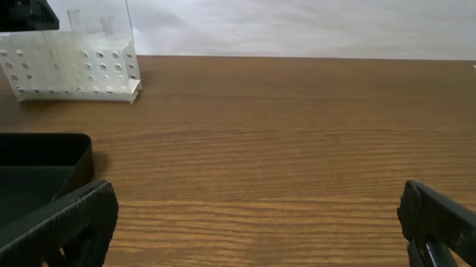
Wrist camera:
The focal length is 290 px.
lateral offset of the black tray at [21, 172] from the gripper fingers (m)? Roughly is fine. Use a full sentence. The left/right displacement of the black tray at [21, 172] relative to the tool tip is 0.27 meters to the left.
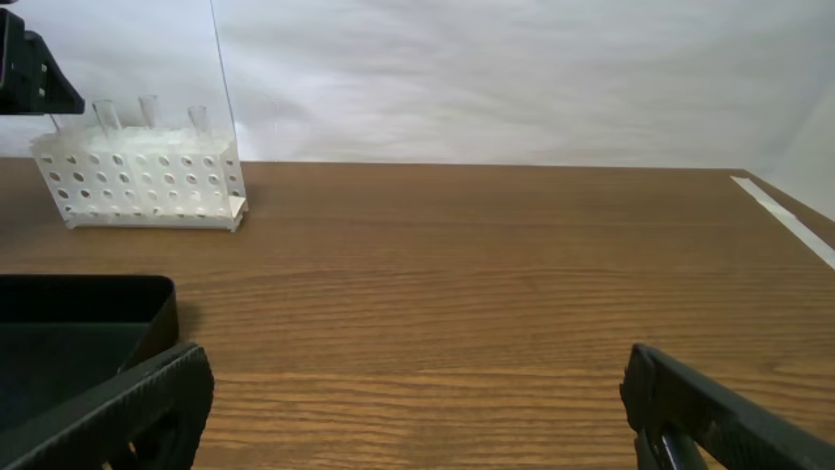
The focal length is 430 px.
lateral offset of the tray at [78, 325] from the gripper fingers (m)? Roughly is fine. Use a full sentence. The left/right displacement of the tray at [78, 325] relative to the tool tip is 0.27 meters to the left.
